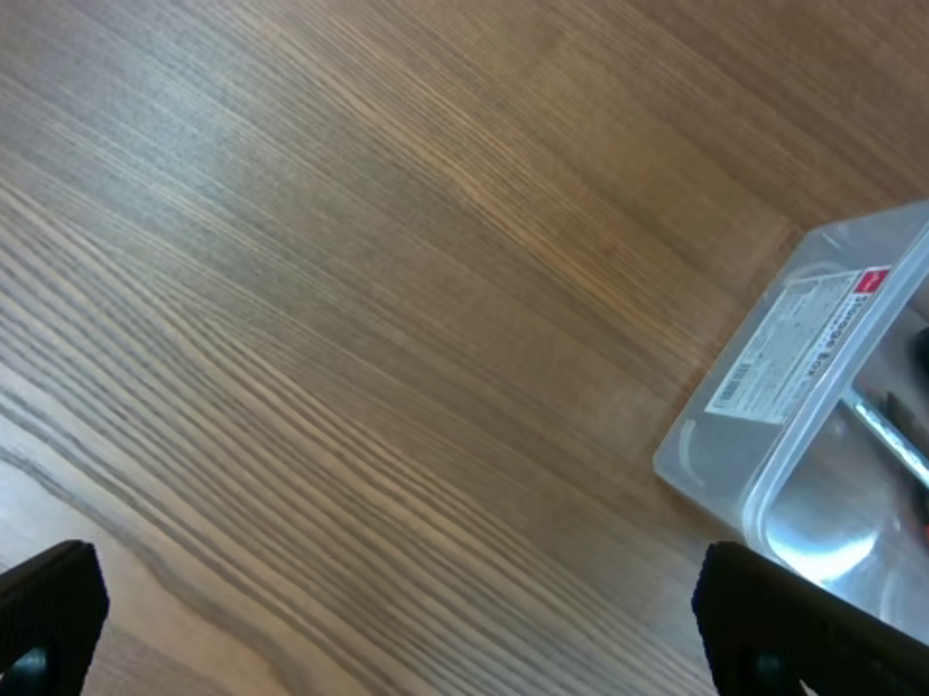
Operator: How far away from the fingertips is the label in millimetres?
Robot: Around 263 mm, I'd say.
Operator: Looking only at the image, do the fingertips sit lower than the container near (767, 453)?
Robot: Yes.
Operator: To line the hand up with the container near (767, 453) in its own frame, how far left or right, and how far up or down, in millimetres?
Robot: Shift 142 mm to the right and 70 mm down.
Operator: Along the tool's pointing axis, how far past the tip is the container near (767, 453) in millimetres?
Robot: Something like 130 mm.
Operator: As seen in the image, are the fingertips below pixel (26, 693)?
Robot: No.
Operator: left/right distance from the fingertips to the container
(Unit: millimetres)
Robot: Best guess: 142 mm to the right.
